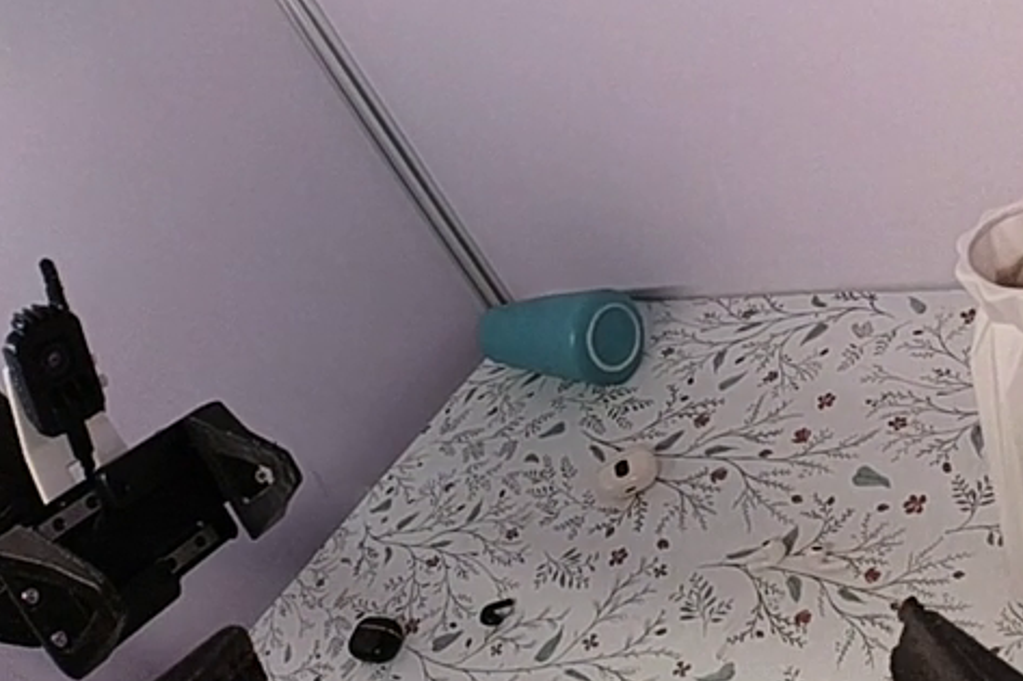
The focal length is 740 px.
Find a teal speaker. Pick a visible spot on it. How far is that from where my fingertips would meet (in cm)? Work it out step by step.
Where the fingertips would meet: pixel (579, 672), depth ≈ 9.3 cm
Teal speaker: pixel (582, 336), depth ≈ 72.0 cm
Forward = object depth - fingertip depth = 72.0 - 9.3 = 62.7 cm
Right of the fingertips ≈ 1.2 cm
Down from the fingertips ≈ -1.2 cm
Straight-line distance = √(forward² + right² + down²) = √(62.7² + 1.2² + (-1.2)²) = 62.7 cm
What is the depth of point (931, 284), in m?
0.62
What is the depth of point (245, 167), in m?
0.82
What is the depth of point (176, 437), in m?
0.30
